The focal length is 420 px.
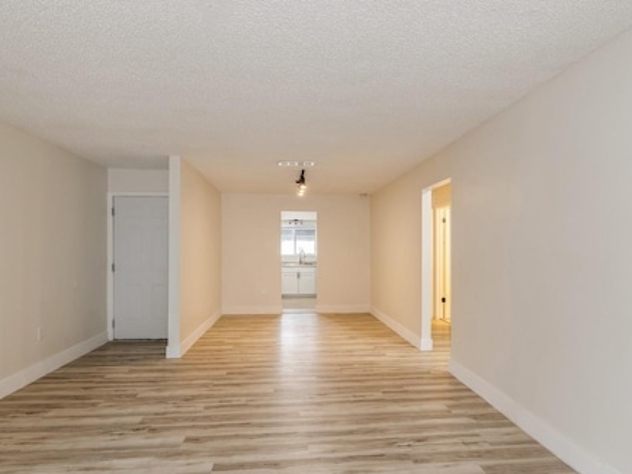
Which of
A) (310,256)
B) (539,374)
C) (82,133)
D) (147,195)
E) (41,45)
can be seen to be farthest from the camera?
(310,256)

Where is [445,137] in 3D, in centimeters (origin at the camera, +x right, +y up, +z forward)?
(127, 97, 416)

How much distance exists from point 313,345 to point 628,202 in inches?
169

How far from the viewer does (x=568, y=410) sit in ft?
8.27

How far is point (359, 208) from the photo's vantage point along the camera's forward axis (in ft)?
28.7

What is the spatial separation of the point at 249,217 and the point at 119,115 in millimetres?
4986

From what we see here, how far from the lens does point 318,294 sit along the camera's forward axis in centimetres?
859

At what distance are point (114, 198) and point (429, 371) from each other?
15.7ft

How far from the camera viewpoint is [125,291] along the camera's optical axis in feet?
19.8

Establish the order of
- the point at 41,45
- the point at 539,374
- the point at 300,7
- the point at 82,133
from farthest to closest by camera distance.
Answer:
the point at 82,133
the point at 539,374
the point at 41,45
the point at 300,7

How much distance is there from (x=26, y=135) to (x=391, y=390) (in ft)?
13.9

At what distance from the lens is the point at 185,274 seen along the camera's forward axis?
5317 mm

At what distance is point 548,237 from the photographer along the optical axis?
109 inches

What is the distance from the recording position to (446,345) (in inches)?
223

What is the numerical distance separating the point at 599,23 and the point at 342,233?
22.0 feet

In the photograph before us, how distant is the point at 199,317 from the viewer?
6.28 m

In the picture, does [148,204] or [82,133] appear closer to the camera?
[82,133]

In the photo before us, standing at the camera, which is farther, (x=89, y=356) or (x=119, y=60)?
(x=89, y=356)

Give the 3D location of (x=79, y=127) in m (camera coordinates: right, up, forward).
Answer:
(-2.15, 0.99, 3.90)

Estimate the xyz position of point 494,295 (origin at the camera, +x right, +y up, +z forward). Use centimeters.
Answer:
(150, -50, 350)

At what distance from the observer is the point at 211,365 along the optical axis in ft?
15.5

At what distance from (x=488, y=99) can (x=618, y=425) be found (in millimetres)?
2238

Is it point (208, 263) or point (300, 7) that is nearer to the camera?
point (300, 7)
